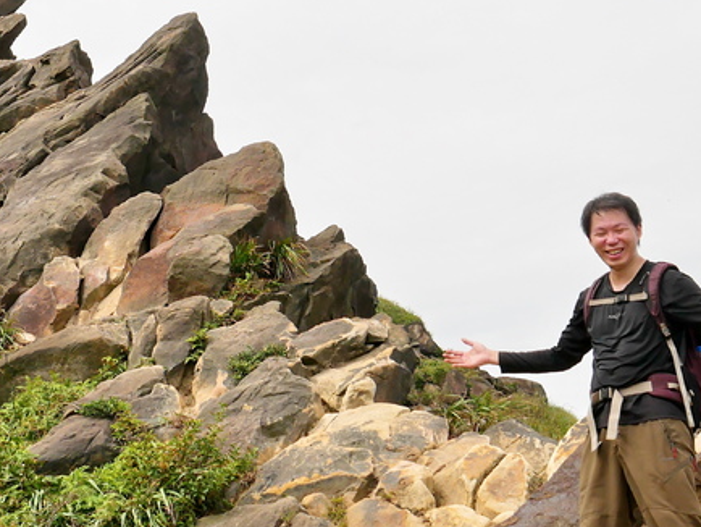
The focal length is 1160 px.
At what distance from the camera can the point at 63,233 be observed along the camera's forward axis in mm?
13703

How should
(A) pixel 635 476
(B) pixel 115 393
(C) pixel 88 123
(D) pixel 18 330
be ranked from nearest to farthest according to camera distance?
(A) pixel 635 476, (B) pixel 115 393, (D) pixel 18 330, (C) pixel 88 123

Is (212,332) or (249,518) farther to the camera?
(212,332)

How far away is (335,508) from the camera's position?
26.9 ft

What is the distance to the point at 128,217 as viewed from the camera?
1397 centimetres

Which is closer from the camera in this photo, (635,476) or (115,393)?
(635,476)

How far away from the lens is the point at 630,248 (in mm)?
6091

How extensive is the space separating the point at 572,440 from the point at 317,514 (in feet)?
5.98

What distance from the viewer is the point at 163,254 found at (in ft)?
42.5

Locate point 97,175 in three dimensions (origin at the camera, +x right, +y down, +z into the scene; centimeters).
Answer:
(-317, -111, 1438)

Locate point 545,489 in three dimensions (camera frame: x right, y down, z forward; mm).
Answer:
(1167, 1380, 7419)

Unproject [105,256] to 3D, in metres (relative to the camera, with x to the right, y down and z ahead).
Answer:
(-2.88, -0.09, 13.48)

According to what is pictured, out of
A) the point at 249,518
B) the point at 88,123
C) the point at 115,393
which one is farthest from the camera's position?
the point at 88,123

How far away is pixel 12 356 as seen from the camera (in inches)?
458

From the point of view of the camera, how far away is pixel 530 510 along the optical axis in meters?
7.23

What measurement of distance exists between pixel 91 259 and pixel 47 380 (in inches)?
102

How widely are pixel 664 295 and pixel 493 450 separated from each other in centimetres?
300

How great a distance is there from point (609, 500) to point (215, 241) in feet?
24.2

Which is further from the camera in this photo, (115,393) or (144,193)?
(144,193)

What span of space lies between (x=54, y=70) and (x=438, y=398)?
811 centimetres

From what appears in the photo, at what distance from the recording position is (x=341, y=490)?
332 inches

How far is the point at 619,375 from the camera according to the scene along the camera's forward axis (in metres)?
6.03

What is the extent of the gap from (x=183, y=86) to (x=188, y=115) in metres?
0.41
